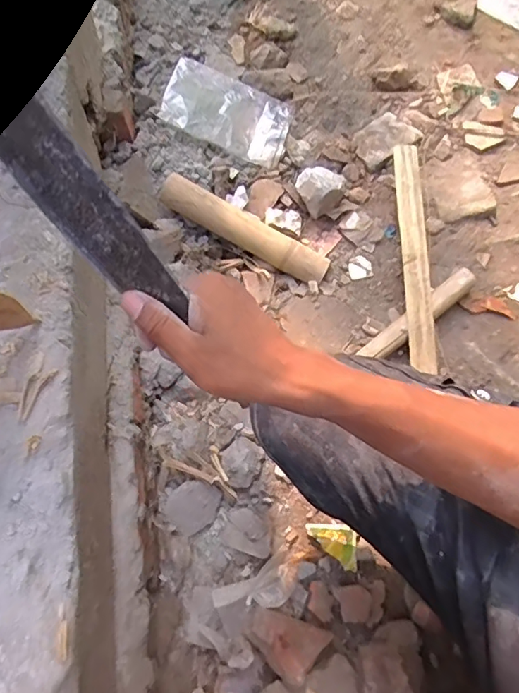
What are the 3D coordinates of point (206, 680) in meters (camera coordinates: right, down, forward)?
(-0.065, 0.408, 0.614)

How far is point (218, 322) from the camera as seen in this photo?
0.325 m

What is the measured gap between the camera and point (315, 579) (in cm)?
66.0

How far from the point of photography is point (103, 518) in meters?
0.514

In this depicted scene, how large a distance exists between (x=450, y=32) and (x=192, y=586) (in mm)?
1087

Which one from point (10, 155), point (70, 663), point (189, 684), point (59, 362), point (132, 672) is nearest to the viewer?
point (10, 155)

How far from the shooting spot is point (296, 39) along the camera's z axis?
37.63 inches

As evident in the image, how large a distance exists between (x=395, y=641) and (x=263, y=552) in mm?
189

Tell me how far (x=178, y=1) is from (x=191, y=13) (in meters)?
0.039

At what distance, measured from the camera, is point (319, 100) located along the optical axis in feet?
3.004

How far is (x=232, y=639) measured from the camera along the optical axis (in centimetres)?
62.3

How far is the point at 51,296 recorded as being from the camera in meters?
0.449

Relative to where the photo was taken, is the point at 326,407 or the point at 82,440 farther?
the point at 82,440

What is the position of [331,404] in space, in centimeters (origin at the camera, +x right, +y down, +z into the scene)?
(4.7, 3.8, 32.7)

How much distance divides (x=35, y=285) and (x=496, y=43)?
3.405ft

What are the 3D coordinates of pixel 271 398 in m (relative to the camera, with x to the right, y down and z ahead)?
(0.008, 0.034, 0.326)

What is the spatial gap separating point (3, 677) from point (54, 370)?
0.227 metres

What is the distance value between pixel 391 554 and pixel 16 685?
30.6cm

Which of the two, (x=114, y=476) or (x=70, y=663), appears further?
(x=114, y=476)

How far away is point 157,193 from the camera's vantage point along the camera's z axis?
0.797 m

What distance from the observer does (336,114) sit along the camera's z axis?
91.6 cm

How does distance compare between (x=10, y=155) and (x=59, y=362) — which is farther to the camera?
(x=59, y=362)

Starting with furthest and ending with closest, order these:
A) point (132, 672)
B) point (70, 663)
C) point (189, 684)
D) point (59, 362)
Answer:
point (189, 684), point (132, 672), point (59, 362), point (70, 663)
